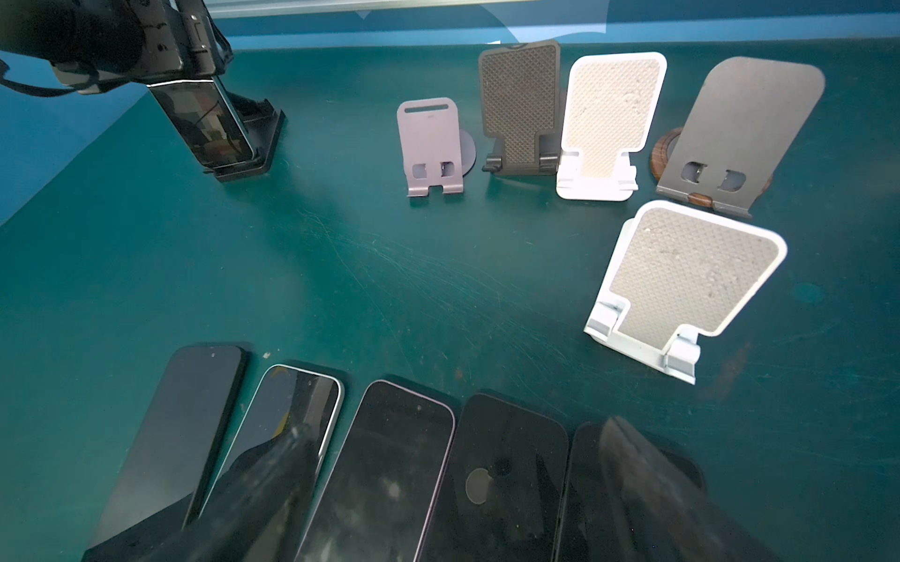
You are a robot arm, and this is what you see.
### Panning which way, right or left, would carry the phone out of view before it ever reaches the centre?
right

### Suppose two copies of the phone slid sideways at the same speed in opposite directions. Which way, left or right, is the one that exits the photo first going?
left

